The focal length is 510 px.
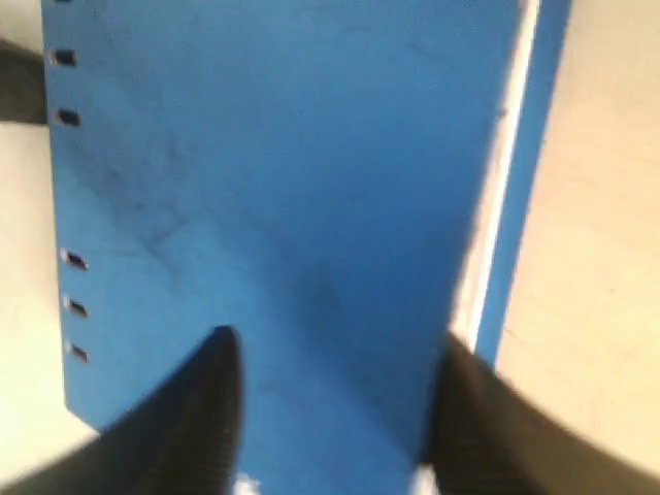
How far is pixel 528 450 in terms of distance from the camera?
0.224ft

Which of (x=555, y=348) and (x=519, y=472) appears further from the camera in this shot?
(x=555, y=348)

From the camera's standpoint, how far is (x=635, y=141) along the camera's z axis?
0.335 ft

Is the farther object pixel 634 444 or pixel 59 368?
pixel 59 368

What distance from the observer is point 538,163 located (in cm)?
11.3

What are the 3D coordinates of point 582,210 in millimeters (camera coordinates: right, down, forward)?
(54, -3, 110)

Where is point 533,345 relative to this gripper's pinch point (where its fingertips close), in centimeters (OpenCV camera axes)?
(4.9, -0.4, 0.1)

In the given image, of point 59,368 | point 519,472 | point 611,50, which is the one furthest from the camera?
point 59,368

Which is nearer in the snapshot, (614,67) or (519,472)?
(519,472)

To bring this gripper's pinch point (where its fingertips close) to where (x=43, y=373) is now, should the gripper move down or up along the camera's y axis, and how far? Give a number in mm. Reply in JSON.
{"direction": "down", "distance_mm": 43}

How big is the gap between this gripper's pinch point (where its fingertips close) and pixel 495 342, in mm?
42

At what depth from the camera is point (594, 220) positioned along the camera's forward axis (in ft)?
0.357

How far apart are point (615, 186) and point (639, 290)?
0.022 m

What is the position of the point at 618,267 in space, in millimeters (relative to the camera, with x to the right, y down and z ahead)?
(61, 9, 108)

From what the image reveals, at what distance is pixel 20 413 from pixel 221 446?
27.2 cm

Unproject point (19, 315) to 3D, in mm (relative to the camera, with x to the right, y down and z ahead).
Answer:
(-159, 45, 263)

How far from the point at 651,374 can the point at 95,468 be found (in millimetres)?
107

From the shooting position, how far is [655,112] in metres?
0.099

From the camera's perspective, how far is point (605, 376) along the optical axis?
0.373 ft

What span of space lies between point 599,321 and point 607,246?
0.017 m

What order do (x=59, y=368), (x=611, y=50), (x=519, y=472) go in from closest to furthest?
(x=519, y=472), (x=611, y=50), (x=59, y=368)

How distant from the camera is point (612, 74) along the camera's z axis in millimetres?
102

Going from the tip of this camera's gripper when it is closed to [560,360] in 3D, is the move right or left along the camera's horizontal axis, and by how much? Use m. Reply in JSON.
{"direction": "right", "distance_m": 0.054}

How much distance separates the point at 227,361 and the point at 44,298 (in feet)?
0.609

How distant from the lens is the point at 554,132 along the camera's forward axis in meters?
0.110

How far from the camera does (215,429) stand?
0.075 metres

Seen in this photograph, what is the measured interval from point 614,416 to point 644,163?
2.21 inches
